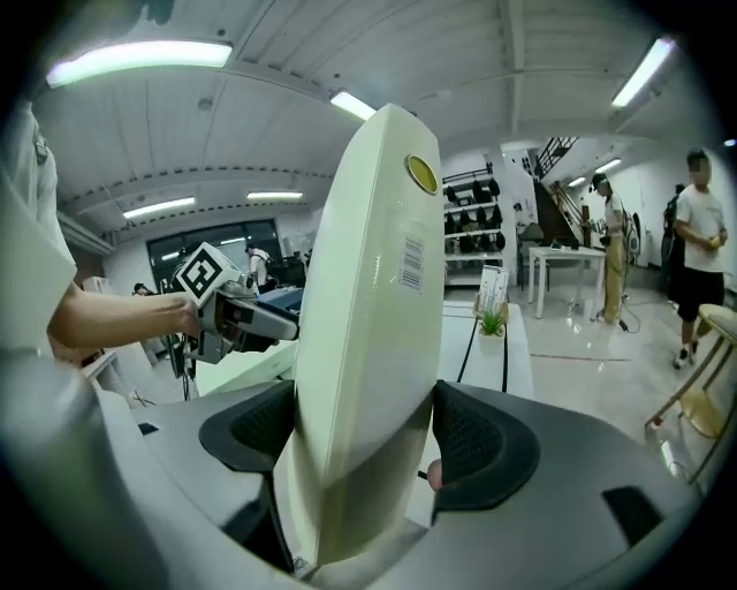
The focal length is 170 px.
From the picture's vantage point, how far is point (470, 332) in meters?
0.403

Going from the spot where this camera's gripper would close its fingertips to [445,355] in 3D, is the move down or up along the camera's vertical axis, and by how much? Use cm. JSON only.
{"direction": "down", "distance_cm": 7.6}

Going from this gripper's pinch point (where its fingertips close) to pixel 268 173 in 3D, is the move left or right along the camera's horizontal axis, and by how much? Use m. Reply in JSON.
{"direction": "left", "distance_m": 1.806}

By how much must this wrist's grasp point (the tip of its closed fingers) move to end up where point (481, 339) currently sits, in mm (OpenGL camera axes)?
(240, -34, -200)

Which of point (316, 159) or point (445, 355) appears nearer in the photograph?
point (445, 355)

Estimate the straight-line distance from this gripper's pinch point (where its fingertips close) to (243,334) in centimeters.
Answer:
21.0

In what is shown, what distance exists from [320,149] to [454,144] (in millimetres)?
2501

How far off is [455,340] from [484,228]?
292.4 cm

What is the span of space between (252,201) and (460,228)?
4686 millimetres

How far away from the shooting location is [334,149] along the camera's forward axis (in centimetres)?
247.5

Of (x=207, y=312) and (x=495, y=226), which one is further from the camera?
(x=495, y=226)

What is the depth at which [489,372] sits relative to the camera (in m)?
0.266

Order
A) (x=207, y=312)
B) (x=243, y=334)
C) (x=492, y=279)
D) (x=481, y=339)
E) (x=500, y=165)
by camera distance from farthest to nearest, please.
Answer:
(x=500, y=165) > (x=492, y=279) > (x=481, y=339) > (x=243, y=334) > (x=207, y=312)

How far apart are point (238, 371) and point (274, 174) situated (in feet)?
12.363

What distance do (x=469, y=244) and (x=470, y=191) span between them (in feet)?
2.990

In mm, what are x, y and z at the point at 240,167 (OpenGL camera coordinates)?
(-2093, 2141, -2127)

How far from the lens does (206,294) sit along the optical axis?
175 mm

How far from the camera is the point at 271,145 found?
6.278 ft

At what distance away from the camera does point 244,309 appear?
7.59 inches

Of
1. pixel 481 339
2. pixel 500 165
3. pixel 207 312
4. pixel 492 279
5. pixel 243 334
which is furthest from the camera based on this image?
pixel 500 165

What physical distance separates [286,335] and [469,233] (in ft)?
10.451

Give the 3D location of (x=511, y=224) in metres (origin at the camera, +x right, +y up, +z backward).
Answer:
(2.459, 1.214, -2.304)

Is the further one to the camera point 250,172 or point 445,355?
point 250,172

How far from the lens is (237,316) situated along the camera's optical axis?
0.630 feet

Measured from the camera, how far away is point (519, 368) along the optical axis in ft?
0.810

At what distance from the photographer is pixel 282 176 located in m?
2.894

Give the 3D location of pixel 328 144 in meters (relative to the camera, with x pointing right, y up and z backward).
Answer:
(-0.611, 2.499, -2.305)
